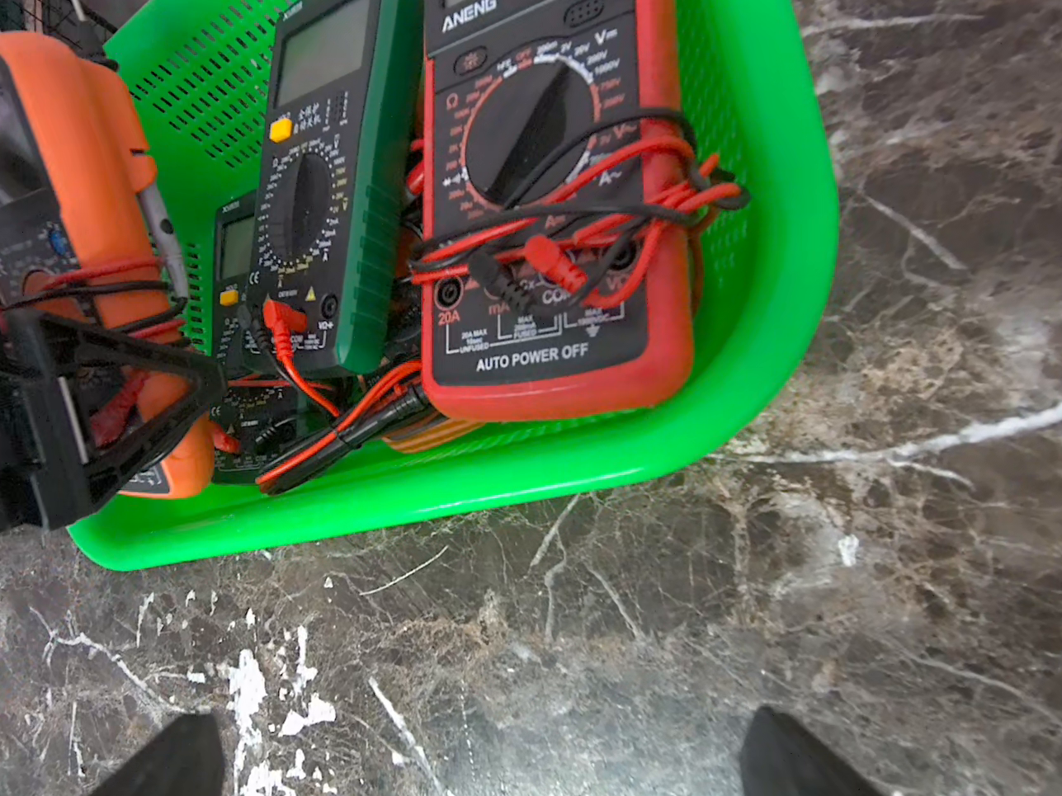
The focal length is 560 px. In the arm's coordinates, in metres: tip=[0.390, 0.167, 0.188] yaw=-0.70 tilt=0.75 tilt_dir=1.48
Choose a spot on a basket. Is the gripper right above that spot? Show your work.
Basket: pixel (808, 191)
Going straight down, the gripper lands at: (664, 603)
Offset right in the picture ≈ 0.058 m
Offset up in the picture ≈ 0.116 m
Picture right, in the arm's axes = (cos(yaw), sin(yaw)) = (cos(-0.70), sin(-0.70)) = (0.765, -0.644)
Picture up, in the arm's axes = (-sin(yaw), cos(yaw)) = (0.644, 0.765)
Move = offset right × picture right + offset up × picture up = 0.058 × (0.765, -0.644) + 0.116 × (0.644, 0.765) = (0.119, 0.051) m
Goal = tip + move = (0.390, 0.167) + (0.119, 0.051) = (0.509, 0.218) m
Distance to move = √(0.119² + 0.051²) = 0.129 m
Lined up (within 0.02 m)? 0.129 ≥ 0.02, so no
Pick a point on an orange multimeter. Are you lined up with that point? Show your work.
Orange multimeter: pixel (61, 148)
Going straight down, the gripper lands at: (664, 603)
Offset right in the picture ≈ -0.183 m
Offset up in the picture ≈ 0.162 m
Picture right, in the arm's axes = (cos(yaw), sin(yaw)) = (cos(-0.70), sin(-0.70)) = (0.765, -0.644)
Picture up, in the arm's axes = (-sin(yaw), cos(yaw)) = (0.644, 0.765)
Move = offset right × picture right + offset up × picture up = -0.183 × (0.765, -0.644) + 0.162 × (0.644, 0.765) = (-0.036, 0.242) m
Goal = tip + move = (0.390, 0.167) + (-0.036, 0.242) = (0.354, 0.409) m
Distance to move = √((-0.036)² + 0.242²) = 0.245 m
Lined up (within 0.02 m)? 0.245 ≥ 0.02, so no
